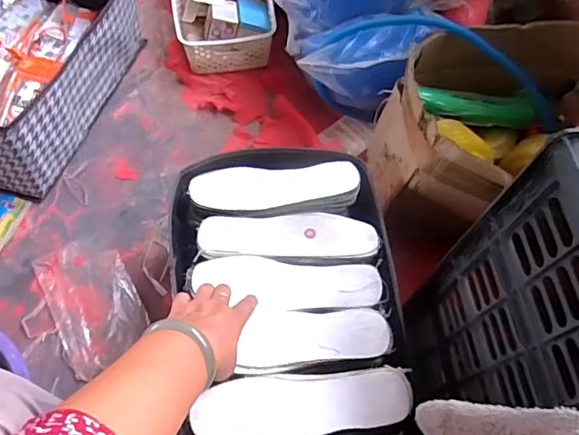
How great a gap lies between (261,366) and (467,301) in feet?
0.818

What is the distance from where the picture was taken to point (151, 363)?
395 mm

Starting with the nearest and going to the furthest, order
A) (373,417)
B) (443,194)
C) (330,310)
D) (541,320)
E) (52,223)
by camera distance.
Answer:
(541,320)
(373,417)
(330,310)
(443,194)
(52,223)

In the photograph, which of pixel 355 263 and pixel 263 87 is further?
pixel 263 87

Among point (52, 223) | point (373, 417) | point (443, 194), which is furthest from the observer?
point (52, 223)

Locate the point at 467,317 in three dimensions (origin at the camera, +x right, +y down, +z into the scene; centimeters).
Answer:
(20.5, 11.6, 58.3)

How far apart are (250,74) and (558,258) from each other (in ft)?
2.517

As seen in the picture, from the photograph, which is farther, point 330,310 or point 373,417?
point 330,310

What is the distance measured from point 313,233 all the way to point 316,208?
0.148 ft

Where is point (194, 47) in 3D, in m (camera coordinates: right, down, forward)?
(-0.183, -0.327, 0.958)

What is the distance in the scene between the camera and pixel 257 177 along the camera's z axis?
0.710m

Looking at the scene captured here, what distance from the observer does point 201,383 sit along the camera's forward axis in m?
0.426

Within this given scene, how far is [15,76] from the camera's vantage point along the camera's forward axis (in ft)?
2.898

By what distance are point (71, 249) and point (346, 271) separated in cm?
45.1

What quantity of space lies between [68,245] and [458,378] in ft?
2.005

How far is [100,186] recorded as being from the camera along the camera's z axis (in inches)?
34.21

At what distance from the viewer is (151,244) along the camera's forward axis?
0.822 meters

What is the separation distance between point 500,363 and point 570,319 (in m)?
0.132

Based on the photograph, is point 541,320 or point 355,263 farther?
point 355,263

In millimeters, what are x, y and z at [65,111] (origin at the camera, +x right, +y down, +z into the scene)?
(-363, -172, 793)

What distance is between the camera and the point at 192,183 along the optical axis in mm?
685

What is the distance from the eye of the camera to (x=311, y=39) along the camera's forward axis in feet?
2.909

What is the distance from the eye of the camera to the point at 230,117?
97.1 cm
